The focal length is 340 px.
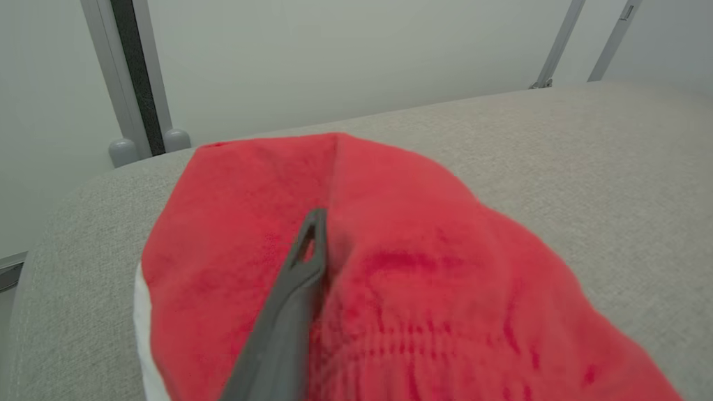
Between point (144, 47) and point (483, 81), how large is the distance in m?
0.806

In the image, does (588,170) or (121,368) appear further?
(588,170)

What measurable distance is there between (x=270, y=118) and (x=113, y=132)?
0.257 metres

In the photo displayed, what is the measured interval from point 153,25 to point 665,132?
68.2 cm

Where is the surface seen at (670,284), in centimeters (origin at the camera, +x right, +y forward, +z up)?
(20.3, 22.0, -5.4)

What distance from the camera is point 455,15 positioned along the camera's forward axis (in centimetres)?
73.5

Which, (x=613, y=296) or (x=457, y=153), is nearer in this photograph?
(x=613, y=296)

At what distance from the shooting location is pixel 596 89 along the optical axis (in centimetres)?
55.2

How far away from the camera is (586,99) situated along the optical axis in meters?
0.500

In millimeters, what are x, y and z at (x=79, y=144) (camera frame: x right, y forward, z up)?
(-410, 473, 84)

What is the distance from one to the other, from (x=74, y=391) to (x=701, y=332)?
0.335 meters

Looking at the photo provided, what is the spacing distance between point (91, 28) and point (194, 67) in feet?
0.447

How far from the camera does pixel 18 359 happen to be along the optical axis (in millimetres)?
166

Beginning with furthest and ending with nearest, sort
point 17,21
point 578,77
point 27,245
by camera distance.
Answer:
1. point 578,77
2. point 27,245
3. point 17,21

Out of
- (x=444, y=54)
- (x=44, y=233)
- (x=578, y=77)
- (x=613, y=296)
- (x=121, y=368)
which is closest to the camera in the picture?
(x=121, y=368)

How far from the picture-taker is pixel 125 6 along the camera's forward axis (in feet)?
1.369

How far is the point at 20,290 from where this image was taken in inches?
8.15

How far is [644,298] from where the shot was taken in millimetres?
208

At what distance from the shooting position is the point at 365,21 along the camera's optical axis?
62.4cm

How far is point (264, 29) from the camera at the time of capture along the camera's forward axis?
1.740ft

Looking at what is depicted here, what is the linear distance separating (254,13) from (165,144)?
10.06 inches

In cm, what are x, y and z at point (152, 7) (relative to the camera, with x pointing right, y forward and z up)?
(-27.3, 43.1, 25.9)

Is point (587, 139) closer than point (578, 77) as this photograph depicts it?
Yes
